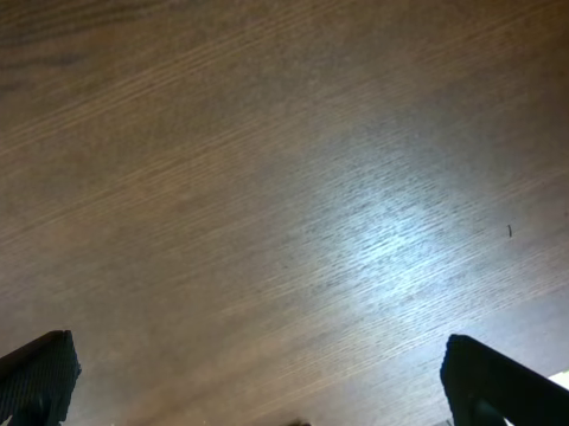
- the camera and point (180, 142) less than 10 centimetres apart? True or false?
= false
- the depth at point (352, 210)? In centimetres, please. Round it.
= 26
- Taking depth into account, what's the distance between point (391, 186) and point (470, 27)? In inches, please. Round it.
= 4
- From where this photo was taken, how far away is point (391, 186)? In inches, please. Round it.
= 10
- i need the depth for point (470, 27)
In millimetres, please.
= 237
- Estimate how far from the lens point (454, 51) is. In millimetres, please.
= 240
